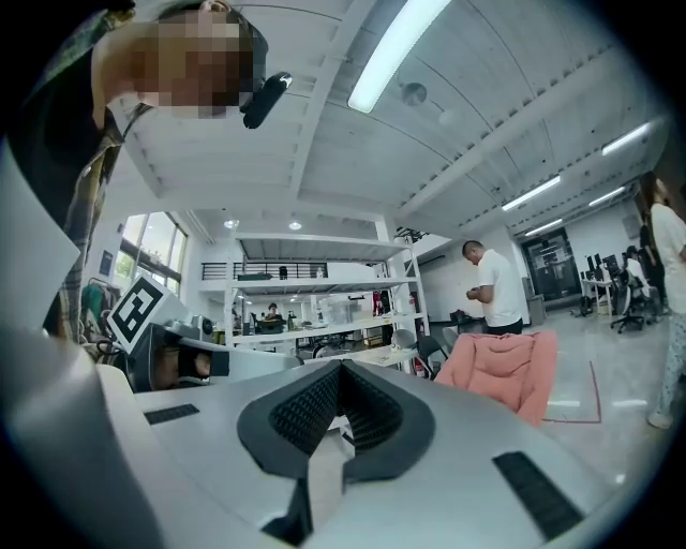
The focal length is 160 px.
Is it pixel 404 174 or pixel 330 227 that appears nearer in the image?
pixel 404 174

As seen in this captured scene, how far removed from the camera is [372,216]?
254.9 cm

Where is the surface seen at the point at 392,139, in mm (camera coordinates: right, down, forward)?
(583, -1606, 1468)

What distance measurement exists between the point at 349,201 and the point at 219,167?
1.87 meters

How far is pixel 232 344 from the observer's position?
3.400 feet

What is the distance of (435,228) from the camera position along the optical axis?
10.801ft

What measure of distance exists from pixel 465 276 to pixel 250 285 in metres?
5.54

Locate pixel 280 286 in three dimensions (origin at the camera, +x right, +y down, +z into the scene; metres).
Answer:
(-0.536, 0.054, 1.369)

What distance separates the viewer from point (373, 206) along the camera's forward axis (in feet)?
8.30

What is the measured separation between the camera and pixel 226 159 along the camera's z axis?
1.40 meters

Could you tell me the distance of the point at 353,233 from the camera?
17.020 feet

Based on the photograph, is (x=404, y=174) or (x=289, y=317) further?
(x=404, y=174)

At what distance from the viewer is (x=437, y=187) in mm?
2030

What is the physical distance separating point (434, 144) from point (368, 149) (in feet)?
2.74

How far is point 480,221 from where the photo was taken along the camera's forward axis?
10.070 ft

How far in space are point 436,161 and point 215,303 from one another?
8611mm

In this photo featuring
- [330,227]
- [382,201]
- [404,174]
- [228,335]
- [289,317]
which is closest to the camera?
[228,335]
